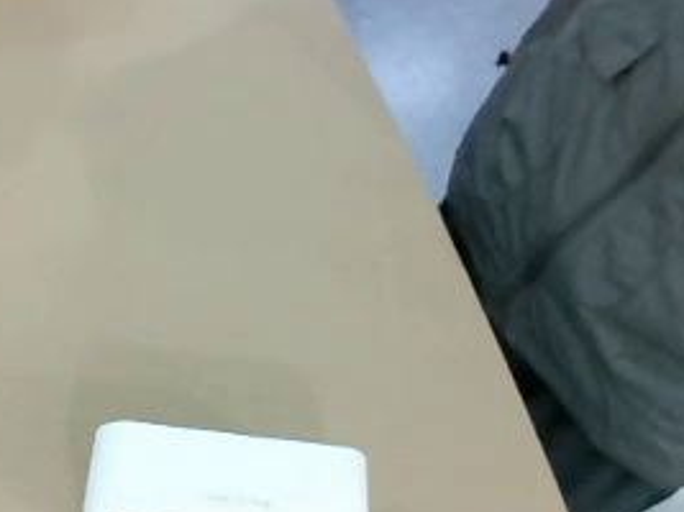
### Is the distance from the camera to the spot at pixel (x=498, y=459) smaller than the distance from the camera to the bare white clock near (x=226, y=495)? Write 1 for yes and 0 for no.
0

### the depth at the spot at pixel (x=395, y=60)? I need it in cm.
approx. 199.1 cm

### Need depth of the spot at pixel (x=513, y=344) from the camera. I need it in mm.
approx. 733 mm

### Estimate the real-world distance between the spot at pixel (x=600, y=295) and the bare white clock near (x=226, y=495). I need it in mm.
approx. 329 mm

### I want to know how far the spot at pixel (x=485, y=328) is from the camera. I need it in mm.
approx. 590 mm

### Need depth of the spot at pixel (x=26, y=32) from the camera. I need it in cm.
approx. 62.4 cm

